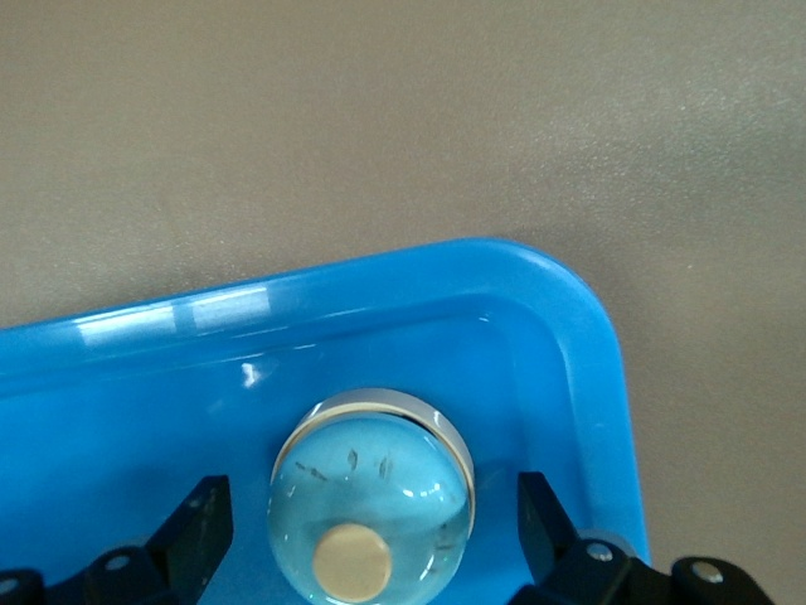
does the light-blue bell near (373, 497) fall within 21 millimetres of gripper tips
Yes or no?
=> no
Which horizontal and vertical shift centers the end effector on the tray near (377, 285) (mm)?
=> 3 millimetres to the right, then 69 millimetres up
